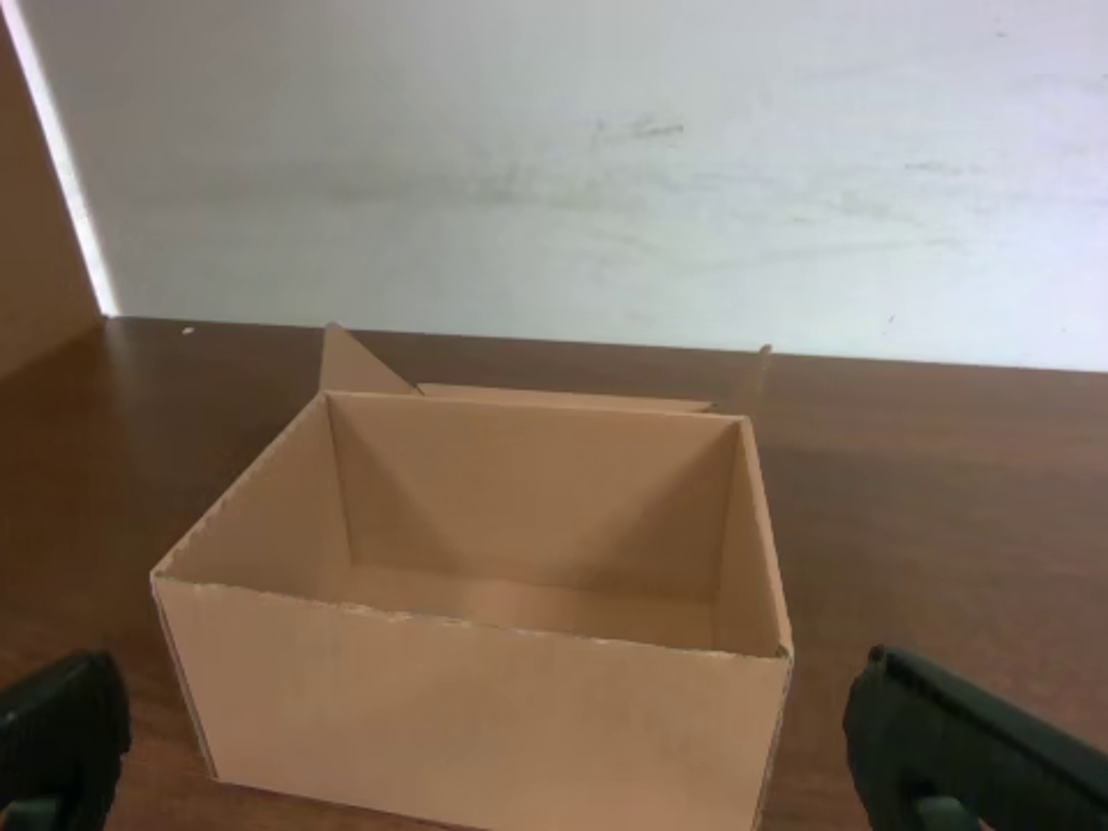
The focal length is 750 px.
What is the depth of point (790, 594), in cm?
36.0
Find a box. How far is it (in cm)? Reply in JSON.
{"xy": [469, 601], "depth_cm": 36.6}
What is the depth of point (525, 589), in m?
0.372
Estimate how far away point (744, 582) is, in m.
0.278
